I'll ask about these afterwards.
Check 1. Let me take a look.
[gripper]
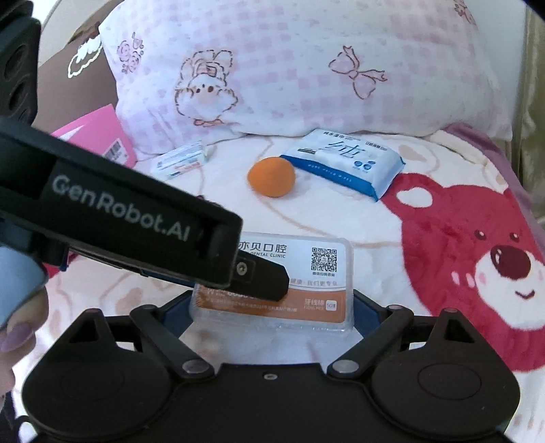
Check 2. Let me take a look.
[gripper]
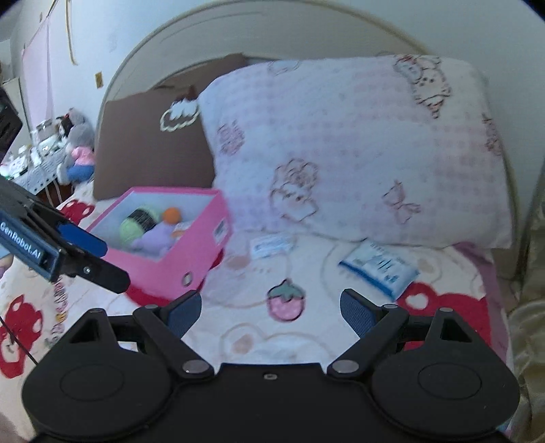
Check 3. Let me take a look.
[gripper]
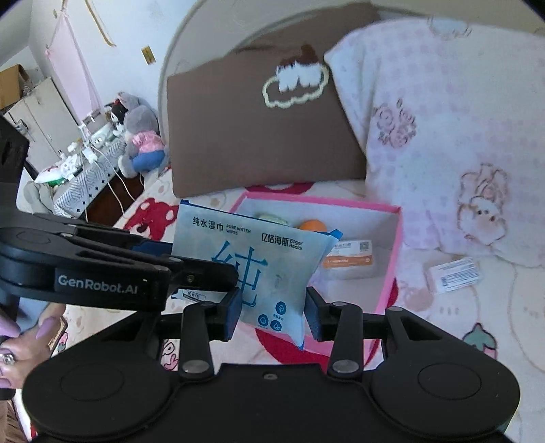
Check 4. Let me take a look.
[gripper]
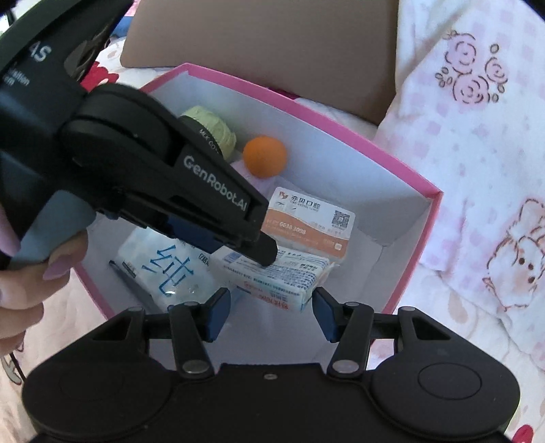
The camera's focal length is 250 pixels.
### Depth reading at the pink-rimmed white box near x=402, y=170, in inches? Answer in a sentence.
The distance between the lens and the pink-rimmed white box near x=402, y=170 is 6.4 in.

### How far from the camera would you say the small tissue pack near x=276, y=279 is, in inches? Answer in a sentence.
The small tissue pack near x=276, y=279 lies at roughly 5.3 in from the camera.

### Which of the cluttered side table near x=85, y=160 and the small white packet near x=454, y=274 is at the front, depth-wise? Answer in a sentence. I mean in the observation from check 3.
Of the cluttered side table near x=85, y=160 and the small white packet near x=454, y=274, the lower depth value goes to the small white packet.

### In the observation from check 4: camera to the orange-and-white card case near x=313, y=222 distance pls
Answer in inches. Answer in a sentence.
The distance between the camera and the orange-and-white card case near x=313, y=222 comes out to 8.8 in.

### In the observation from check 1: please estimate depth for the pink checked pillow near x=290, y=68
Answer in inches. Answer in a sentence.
The estimated depth of the pink checked pillow near x=290, y=68 from the camera is 10.8 in.

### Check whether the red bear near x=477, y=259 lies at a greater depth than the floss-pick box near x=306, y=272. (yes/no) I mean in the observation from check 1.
Yes

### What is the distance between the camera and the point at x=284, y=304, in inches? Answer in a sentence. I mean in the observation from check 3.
The image puts the point at x=284, y=304 at a depth of 5.4 in.

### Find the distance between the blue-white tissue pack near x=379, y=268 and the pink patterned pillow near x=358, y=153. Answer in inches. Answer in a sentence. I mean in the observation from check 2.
Measured in 3D, the distance from the blue-white tissue pack near x=379, y=268 to the pink patterned pillow near x=358, y=153 is 8.2 in.

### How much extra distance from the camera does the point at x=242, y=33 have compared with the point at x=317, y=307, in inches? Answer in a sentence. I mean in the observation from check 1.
From the viewpoint, the point at x=242, y=33 is farther than the point at x=317, y=307 by approximately 6.1 in.

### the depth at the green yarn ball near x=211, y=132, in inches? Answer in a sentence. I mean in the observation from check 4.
In camera coordinates, the green yarn ball near x=211, y=132 has a depth of 9.2 in.

